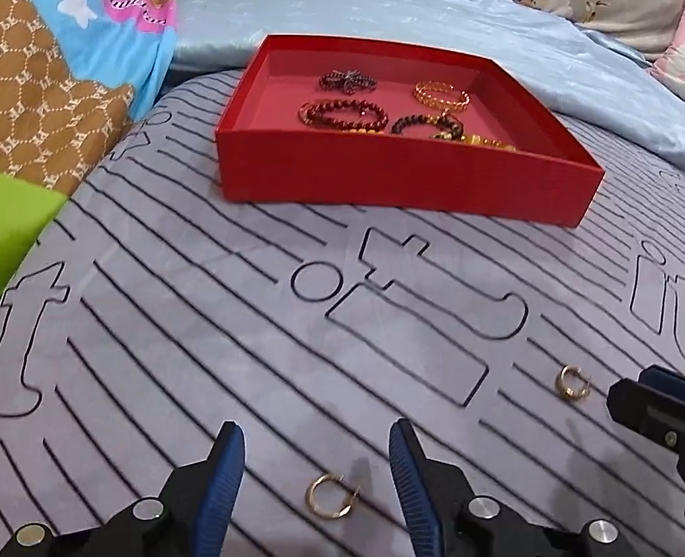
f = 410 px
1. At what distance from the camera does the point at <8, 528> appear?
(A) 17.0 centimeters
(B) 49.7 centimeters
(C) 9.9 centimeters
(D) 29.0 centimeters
C
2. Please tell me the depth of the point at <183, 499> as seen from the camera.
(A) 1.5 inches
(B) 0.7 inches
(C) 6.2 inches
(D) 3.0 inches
D
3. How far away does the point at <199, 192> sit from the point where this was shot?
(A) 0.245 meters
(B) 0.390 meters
A
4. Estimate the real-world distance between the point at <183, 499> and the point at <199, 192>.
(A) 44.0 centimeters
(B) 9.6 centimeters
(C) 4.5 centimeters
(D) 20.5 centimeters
D
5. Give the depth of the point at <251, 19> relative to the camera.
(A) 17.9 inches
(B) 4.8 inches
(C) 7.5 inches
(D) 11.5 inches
A
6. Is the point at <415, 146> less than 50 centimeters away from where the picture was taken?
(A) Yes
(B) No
A
